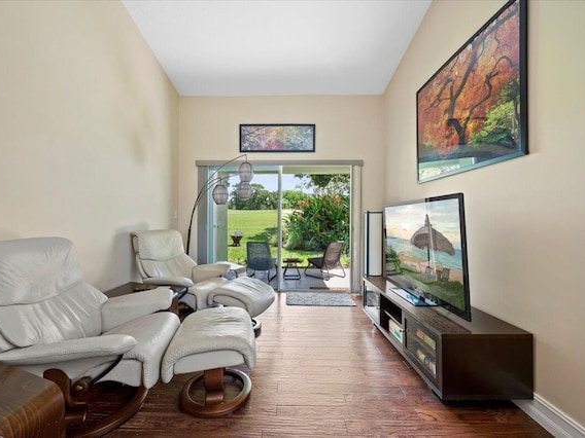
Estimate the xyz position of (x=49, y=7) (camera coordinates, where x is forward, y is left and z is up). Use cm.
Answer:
(165, 155, 135)

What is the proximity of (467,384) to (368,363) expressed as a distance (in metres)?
0.69

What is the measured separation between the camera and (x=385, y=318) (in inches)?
97.7

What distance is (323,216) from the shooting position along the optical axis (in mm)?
4753

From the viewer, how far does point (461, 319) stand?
178cm

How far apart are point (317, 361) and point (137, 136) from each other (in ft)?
9.17

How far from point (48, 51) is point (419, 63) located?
3181 millimetres

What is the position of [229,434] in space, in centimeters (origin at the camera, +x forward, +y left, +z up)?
(137, 33, -111)

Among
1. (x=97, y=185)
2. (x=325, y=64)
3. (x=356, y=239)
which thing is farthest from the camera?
(x=356, y=239)

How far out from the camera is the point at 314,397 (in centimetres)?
167

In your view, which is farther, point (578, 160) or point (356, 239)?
point (356, 239)

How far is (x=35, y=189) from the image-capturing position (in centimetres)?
157

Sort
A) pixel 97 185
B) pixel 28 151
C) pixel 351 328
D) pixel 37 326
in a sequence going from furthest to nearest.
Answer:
pixel 351 328
pixel 97 185
pixel 28 151
pixel 37 326

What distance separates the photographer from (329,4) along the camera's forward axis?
2.46 meters

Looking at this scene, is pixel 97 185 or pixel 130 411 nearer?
pixel 130 411

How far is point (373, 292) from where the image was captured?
2.84 m

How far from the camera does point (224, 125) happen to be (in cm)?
401

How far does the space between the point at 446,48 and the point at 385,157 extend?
173 centimetres

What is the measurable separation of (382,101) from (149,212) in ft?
11.8

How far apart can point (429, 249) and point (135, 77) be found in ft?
10.5

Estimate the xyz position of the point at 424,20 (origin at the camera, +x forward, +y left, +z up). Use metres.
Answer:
(2.69, -1.30, 1.97)

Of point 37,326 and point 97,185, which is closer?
point 37,326

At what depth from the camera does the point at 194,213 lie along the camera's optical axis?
403 centimetres
